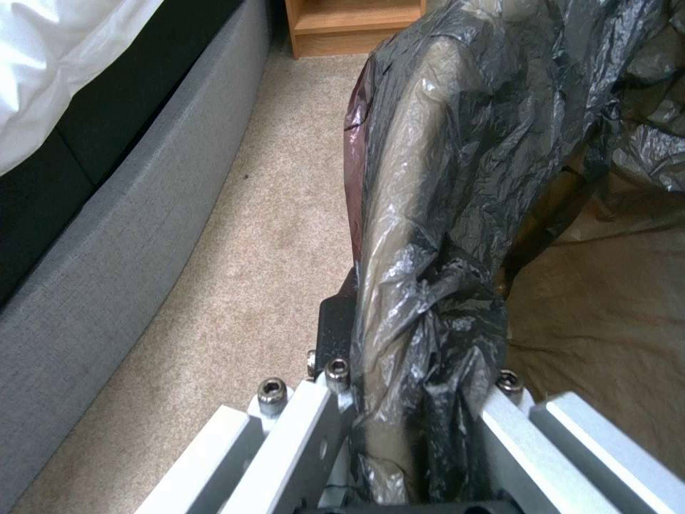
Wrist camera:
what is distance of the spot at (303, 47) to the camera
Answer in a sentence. I'd say 108.9 cm.
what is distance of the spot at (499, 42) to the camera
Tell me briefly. About 11.2 cm.
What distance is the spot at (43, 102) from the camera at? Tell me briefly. Approximately 36.9 cm.
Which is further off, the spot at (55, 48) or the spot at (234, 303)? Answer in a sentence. I think the spot at (234, 303).
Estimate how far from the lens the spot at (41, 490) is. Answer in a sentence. Its depth is about 50.5 cm.
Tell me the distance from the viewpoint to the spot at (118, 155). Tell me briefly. Close to 56.3 cm.
